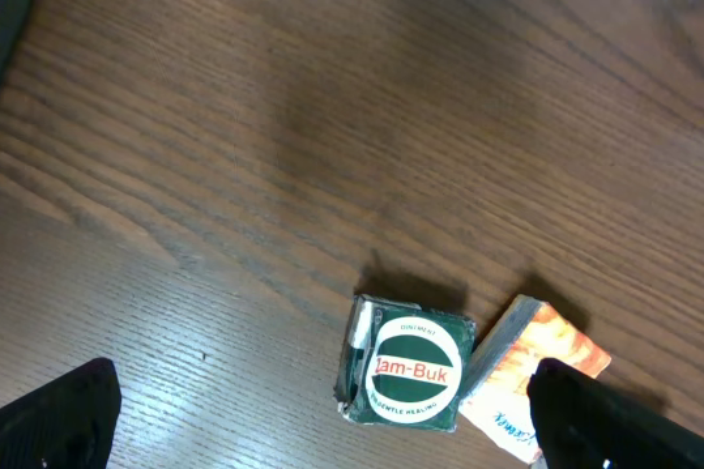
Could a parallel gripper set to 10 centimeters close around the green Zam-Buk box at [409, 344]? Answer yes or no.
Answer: yes
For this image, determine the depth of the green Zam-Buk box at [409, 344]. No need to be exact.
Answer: roughly 21 centimeters
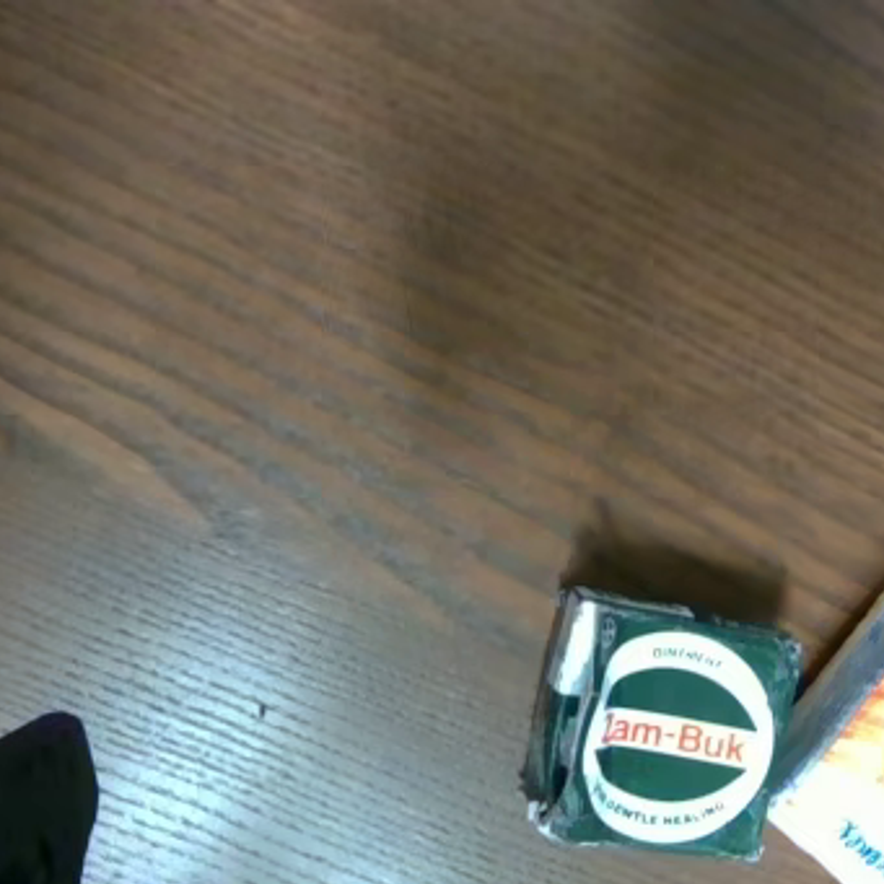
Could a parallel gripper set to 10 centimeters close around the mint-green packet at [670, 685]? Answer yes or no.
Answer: yes
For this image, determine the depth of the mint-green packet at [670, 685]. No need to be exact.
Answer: roughly 22 centimeters
